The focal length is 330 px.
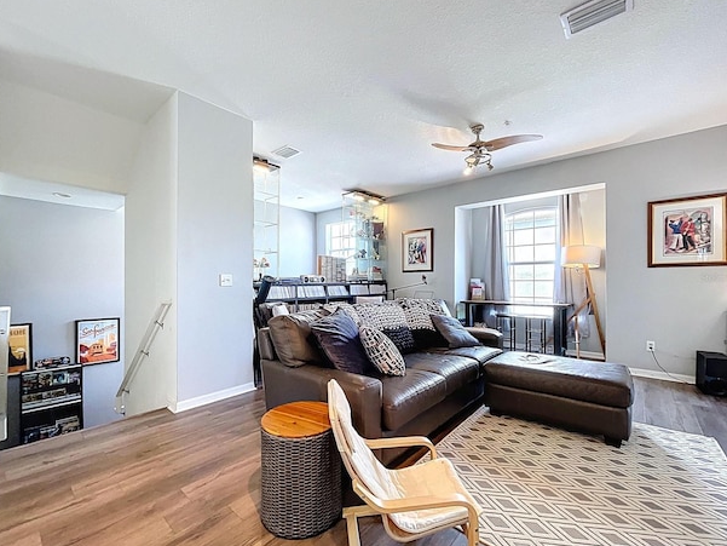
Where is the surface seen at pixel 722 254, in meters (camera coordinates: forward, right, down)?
(3.70, 3.95, -0.20)

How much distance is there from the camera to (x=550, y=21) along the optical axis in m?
2.24

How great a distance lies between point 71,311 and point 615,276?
8288mm

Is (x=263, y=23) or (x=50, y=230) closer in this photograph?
(x=263, y=23)

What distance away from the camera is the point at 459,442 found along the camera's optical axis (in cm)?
244

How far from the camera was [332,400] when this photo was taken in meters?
1.39

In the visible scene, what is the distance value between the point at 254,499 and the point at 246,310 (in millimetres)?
2153

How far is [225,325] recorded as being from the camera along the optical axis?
3.42 meters

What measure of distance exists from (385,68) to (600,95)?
6.71 ft

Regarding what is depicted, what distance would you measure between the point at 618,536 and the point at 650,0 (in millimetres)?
2993

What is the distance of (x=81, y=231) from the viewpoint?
18.5 feet

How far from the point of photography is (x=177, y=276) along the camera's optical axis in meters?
3.06

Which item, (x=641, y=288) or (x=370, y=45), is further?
(x=641, y=288)

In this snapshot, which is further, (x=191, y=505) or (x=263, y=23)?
(x=263, y=23)

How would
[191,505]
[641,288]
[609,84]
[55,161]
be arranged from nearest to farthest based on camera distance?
1. [191,505]
2. [609,84]
3. [55,161]
4. [641,288]

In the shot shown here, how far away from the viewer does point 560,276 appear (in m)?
5.48

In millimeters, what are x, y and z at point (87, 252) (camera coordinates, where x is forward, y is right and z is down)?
(5708, -4820, -355)

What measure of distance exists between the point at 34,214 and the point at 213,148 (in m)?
4.11

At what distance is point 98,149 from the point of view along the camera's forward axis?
367 cm

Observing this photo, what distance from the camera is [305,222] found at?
7.97m

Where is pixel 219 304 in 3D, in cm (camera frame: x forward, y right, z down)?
(338, -149, 33)

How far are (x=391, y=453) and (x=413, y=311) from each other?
1.69 metres

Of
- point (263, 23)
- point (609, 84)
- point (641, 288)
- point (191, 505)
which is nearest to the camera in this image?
point (191, 505)
